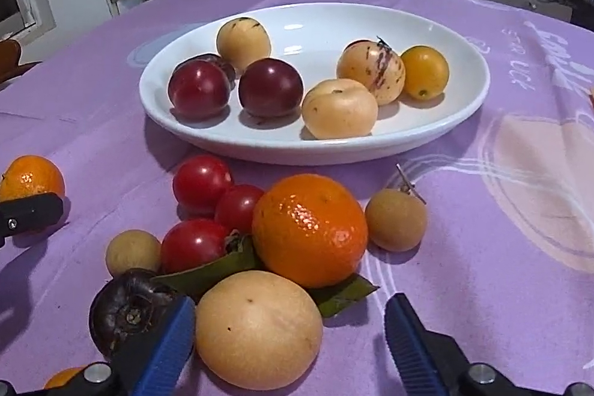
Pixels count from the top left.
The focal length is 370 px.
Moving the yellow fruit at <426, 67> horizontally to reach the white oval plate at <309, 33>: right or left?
Left.

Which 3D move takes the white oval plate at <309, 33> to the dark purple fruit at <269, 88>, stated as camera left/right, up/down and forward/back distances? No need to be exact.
Left: 1 inch, down: 4 inches, back: 5 inches.

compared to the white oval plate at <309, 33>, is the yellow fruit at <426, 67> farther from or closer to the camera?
Closer.

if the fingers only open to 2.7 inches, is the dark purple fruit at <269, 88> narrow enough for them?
Yes.

